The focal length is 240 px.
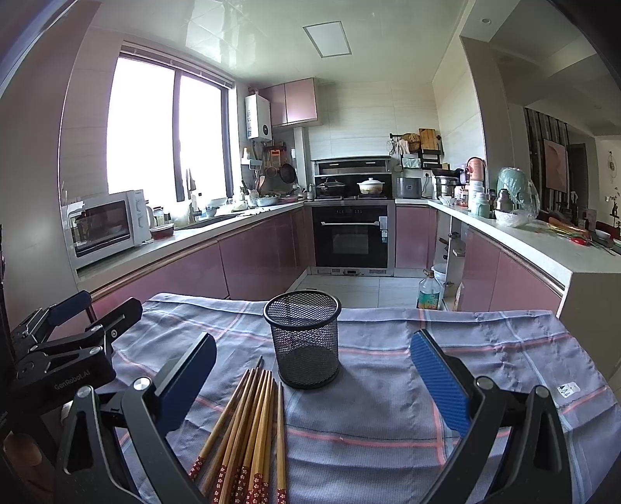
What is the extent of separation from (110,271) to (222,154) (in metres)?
2.003

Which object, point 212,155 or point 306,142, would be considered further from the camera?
point 306,142

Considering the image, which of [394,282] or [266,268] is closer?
[266,268]

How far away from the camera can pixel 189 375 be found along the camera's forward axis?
0.259 ft

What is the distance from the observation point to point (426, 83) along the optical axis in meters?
1.968

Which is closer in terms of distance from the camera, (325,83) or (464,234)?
(464,234)

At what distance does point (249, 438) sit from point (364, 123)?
9.789ft

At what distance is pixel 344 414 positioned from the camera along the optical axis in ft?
0.740

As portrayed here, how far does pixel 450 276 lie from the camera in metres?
1.535

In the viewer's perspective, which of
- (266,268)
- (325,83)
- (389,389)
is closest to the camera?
(389,389)

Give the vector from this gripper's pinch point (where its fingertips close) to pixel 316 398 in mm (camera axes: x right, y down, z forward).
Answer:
(4, 117, 123)

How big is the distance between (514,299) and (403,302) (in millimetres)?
1321

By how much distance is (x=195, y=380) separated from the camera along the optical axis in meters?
0.082

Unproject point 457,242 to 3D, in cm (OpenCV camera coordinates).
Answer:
(101.5, -18.4, 144.2)

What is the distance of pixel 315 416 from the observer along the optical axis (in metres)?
0.225

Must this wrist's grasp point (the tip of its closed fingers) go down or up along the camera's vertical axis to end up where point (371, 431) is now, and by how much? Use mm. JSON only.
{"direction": "down", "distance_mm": 131}

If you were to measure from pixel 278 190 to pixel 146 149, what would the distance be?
1.670 metres

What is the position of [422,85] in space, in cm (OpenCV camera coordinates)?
(132.2, -220.3, 199.5)

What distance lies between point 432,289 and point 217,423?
5.525 feet

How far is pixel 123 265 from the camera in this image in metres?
0.611

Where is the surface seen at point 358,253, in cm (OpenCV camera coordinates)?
(48.1, -15.4, 241.6)

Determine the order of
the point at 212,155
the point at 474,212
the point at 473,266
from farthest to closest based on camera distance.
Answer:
the point at 212,155 > the point at 474,212 > the point at 473,266

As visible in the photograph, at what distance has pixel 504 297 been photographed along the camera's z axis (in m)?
0.636

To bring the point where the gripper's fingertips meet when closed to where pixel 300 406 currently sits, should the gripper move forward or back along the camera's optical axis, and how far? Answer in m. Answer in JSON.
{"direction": "forward", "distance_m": 0.112}

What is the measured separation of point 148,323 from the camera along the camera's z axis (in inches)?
15.98

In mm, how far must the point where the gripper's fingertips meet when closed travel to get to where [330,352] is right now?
153

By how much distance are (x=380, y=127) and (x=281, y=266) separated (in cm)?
199.5
